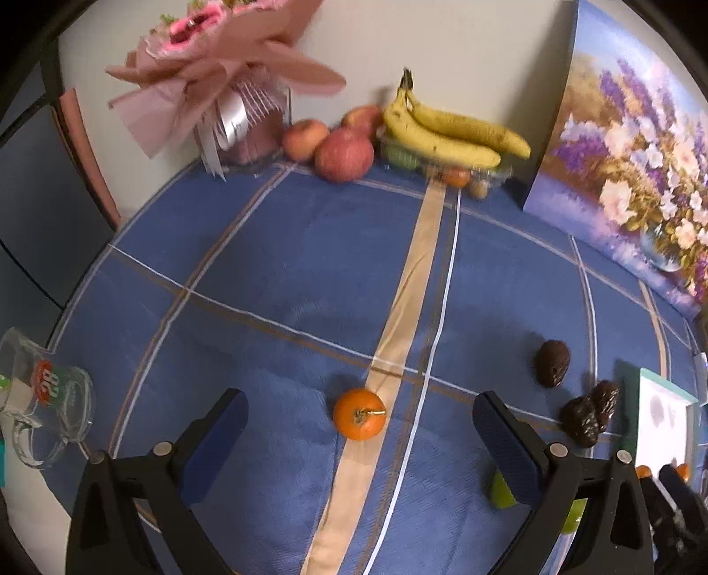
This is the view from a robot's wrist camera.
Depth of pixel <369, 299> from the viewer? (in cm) 23.7cm
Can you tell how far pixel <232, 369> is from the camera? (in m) 0.199m
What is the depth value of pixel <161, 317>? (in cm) 21.6cm
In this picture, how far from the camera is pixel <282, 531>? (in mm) 140mm
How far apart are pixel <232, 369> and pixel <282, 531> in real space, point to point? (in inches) 5.2in
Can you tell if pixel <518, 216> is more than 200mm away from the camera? yes
